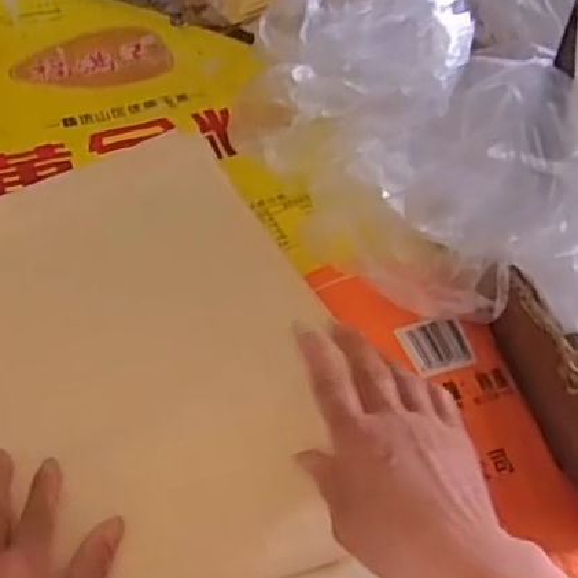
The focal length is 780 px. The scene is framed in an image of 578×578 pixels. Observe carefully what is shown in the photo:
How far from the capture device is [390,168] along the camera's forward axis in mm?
575

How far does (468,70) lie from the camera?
22.77 inches

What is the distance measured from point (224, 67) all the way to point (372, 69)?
0.236 m

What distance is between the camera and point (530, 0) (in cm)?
64.2

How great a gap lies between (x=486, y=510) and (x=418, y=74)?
30.0 centimetres

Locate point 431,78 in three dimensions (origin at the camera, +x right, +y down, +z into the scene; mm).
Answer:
(95, -143, 548)

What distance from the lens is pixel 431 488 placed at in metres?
0.377

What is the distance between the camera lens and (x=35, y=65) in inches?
29.54

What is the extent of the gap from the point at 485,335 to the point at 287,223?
0.169 m

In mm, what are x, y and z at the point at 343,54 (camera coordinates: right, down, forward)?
(38, -169, 571)

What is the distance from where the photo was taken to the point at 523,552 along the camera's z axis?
1.196 feet

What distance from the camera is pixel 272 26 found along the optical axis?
615mm

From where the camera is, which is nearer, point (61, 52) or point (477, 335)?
point (477, 335)

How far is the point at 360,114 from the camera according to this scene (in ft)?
1.834

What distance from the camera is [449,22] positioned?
550mm

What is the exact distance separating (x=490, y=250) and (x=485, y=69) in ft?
0.444

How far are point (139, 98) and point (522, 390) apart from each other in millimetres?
427

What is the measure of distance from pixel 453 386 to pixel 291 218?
0.593 ft

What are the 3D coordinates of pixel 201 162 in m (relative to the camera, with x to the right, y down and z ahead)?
(-0.074, -0.105, 0.641)
